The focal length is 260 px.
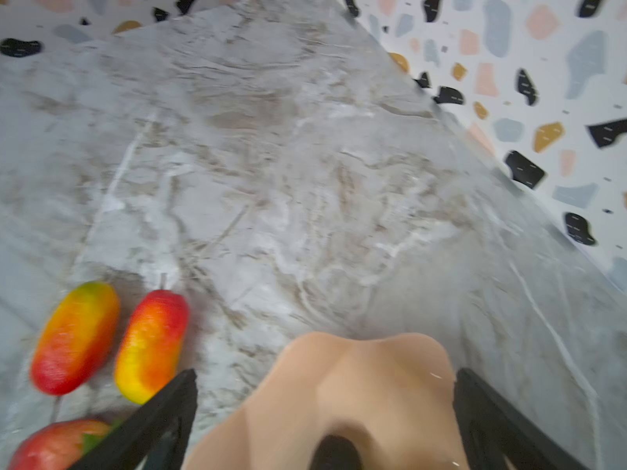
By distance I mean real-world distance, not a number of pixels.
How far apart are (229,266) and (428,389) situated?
0.691ft

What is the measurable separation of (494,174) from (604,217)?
12.9 centimetres

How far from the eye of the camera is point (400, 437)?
22.0 cm

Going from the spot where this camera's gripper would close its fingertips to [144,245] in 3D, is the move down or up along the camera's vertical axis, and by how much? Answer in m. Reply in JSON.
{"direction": "up", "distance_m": 0.039}

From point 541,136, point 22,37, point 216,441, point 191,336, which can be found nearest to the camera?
point 216,441

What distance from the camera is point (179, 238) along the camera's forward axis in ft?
0.93

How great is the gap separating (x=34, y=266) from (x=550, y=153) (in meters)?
0.58

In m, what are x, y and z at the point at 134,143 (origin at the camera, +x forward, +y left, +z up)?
(0.324, 0.212, 0.103)

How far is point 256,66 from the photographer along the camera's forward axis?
0.39m

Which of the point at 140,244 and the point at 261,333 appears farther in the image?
the point at 140,244

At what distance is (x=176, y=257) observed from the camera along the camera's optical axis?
0.909 ft

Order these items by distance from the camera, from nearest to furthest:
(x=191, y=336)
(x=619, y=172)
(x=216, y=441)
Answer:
(x=216, y=441), (x=191, y=336), (x=619, y=172)

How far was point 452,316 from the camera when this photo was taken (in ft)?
0.91

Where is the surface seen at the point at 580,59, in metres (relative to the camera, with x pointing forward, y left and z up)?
(0.260, -0.281, 0.173)

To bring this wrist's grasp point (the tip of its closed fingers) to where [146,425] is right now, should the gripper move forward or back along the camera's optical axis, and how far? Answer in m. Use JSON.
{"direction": "back", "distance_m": 0.024}

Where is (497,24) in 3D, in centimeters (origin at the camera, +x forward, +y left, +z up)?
(30.6, -22.5, 23.9)

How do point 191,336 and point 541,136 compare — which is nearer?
point 191,336

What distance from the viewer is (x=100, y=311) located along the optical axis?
221 mm

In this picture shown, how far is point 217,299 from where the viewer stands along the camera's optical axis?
0.871ft

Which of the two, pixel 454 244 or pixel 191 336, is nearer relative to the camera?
pixel 191 336

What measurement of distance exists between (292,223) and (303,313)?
9.3 cm

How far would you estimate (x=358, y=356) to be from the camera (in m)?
0.21

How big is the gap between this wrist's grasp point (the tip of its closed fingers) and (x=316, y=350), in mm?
108

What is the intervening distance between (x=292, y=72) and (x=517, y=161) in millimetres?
348

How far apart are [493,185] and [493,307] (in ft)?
0.52

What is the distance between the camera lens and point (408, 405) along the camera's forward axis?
21.8 centimetres

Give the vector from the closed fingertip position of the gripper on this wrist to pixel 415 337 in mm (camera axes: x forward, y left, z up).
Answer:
(104, -75, -24)
